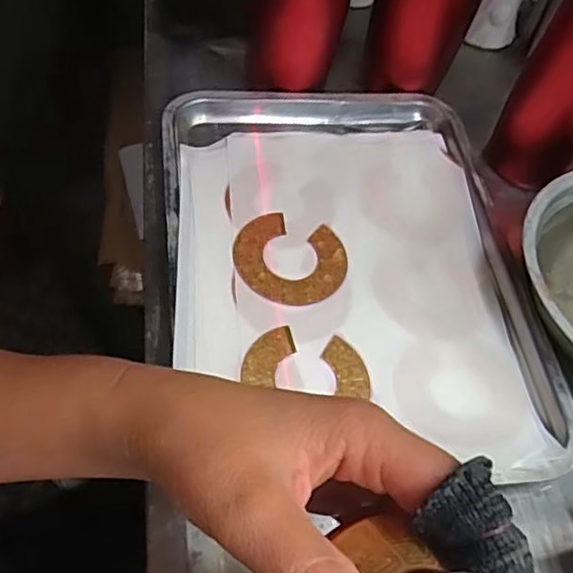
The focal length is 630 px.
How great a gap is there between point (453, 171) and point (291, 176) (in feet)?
0.44

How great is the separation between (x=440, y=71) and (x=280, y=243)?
0.24 meters

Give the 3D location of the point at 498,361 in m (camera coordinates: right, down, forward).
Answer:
(0.145, 0.054, 0.451)

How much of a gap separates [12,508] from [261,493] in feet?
0.70

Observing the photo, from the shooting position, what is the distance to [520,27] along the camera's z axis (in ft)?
2.22

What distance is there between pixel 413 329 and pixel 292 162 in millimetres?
174

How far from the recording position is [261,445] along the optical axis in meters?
0.20

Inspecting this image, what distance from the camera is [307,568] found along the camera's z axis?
0.17m

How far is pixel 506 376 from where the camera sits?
444 mm

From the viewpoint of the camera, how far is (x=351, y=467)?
0.675 feet

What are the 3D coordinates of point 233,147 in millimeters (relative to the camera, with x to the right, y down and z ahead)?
(-47, -115, 533)

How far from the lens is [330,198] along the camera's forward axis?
515mm

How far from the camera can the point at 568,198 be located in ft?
1.65

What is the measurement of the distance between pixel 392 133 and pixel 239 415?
16.20 inches

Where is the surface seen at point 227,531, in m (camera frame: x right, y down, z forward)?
(-0.018, 0.073, 0.182)

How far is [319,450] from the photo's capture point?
203 millimetres

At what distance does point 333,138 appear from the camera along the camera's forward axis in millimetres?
558
